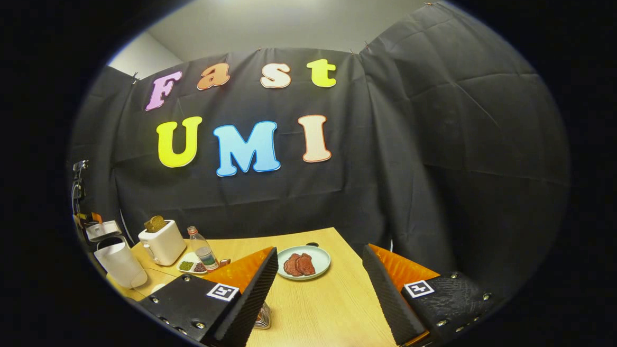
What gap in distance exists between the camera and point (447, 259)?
457 mm

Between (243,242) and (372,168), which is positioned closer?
(243,242)

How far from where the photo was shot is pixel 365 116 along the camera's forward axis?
904 mm

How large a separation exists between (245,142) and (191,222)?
61.2cm

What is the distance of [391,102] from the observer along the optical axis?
2.536 ft

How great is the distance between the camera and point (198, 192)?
2.590 ft

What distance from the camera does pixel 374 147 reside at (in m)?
0.871

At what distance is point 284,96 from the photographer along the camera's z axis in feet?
2.934

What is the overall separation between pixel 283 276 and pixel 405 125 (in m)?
0.881

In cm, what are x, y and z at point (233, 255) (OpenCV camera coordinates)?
(-31.4, 37.6, 57.7)

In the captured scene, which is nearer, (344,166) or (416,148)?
(416,148)

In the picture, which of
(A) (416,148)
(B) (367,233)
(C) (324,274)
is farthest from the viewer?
(B) (367,233)

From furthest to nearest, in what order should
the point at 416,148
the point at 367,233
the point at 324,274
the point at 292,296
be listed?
the point at 367,233, the point at 416,148, the point at 324,274, the point at 292,296

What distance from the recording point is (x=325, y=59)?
0.935m

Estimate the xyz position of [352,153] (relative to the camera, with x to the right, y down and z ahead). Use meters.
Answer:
(0.246, -0.127, 0.932)

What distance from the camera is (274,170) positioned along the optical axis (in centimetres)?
88.6

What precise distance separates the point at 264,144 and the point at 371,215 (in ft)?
2.367

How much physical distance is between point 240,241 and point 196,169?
1.610 feet

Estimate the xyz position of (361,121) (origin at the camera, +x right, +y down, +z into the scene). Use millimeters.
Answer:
(305, -344, 912)

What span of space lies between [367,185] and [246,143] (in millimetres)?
700

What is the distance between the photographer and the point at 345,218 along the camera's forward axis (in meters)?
0.931

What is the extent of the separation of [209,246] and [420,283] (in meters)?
0.553
